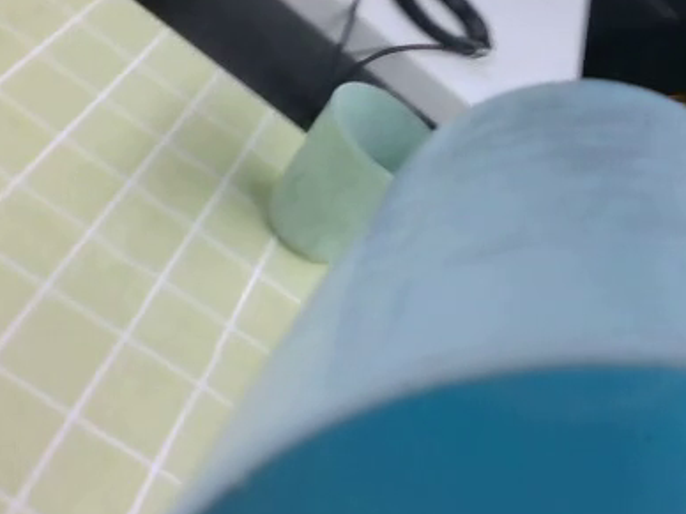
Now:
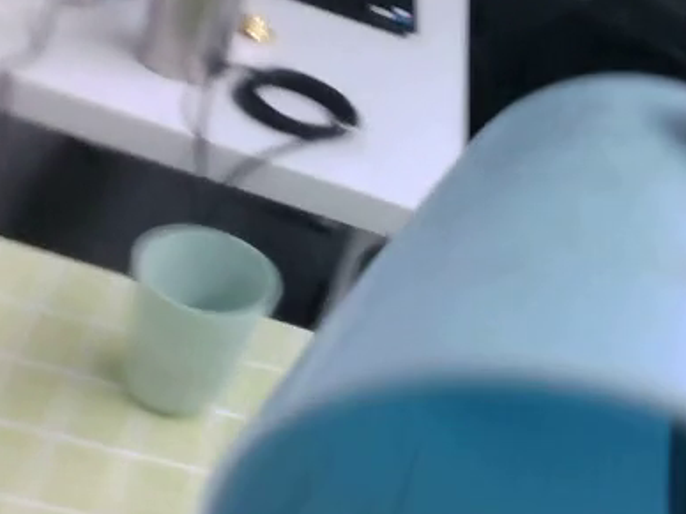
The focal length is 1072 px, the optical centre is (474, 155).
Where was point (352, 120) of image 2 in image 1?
[487, 46]
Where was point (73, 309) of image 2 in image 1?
[229, 124]
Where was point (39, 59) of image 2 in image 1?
out of view
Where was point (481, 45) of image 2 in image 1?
hidden
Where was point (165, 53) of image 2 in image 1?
out of view
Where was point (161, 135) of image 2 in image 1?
out of view
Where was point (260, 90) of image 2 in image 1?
out of view
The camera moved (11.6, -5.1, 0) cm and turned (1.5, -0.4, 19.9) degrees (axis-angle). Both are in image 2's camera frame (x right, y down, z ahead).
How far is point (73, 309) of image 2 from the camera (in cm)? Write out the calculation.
Match in image 1: (229, 124)
Lens distortion: small
Corrected for the turn = (229, 124) rotated by (-1.5, 0.4, -19.9) degrees = (245, 235)
Parallax in x = 245 - 73 = 172 px
Pixels from centre = 245 - 474 = -229 px
Depth = (focal length · move right - pixels from centre · move ahead) / parallax = (1072 · 11.6 - (-229) · 0) / 172 = (12435.2 - 0) / 172 = 12435.2 / 172 = 72.3 cm
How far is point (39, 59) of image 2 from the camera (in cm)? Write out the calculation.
Match in image 1: out of view, so can't triangulate
Estimated depth ≈ 104.5 cm
